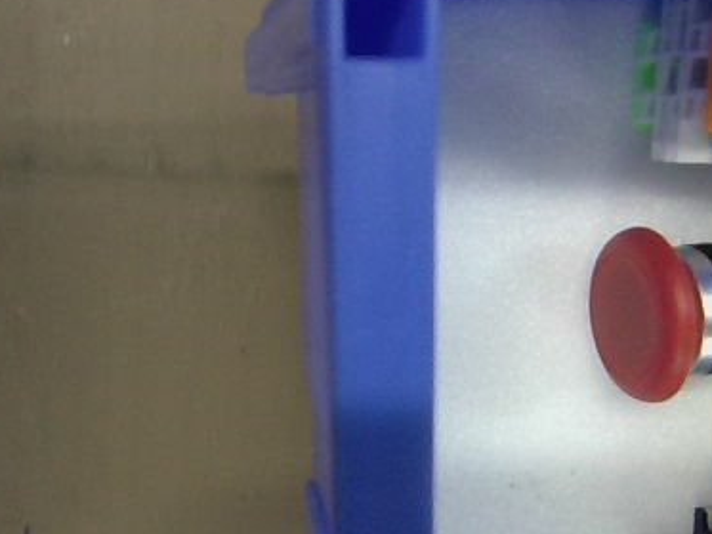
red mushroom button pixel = 651,313
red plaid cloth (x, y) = Not found.
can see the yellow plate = No.
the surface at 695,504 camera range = 28 cm.
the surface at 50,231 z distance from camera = 29 cm.
